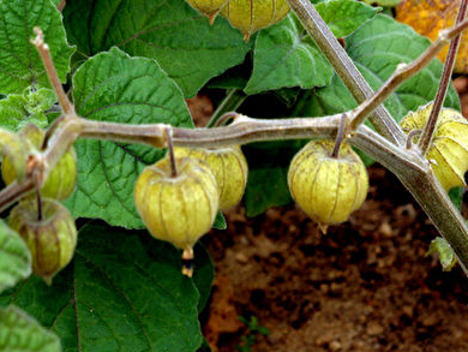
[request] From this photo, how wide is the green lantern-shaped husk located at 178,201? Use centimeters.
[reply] Somewhere near 2.9 cm.
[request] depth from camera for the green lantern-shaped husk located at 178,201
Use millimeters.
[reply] Maybe 504 mm.
